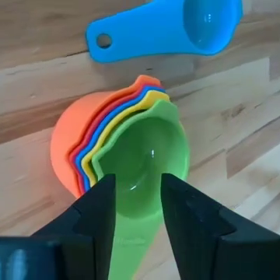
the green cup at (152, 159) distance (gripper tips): 6.1cm.
